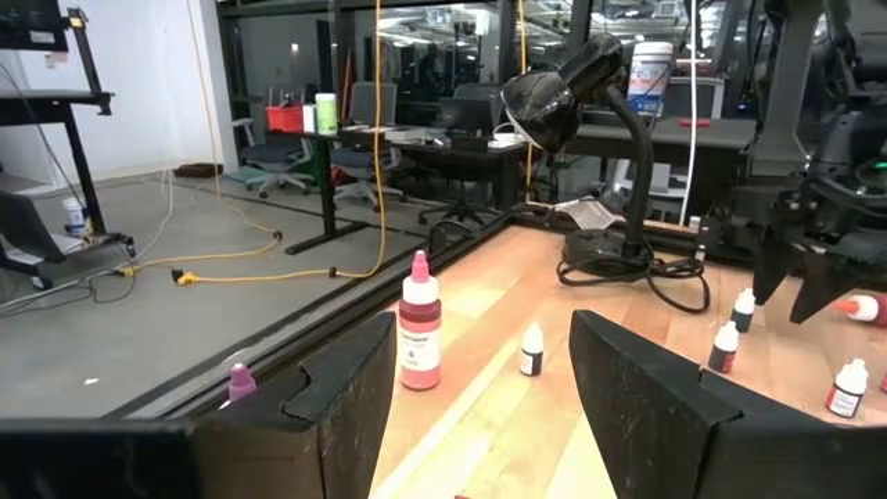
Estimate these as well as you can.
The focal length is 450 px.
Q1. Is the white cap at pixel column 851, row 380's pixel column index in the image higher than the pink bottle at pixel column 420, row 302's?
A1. Yes

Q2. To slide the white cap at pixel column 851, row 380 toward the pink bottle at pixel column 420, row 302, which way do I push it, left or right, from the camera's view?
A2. Left

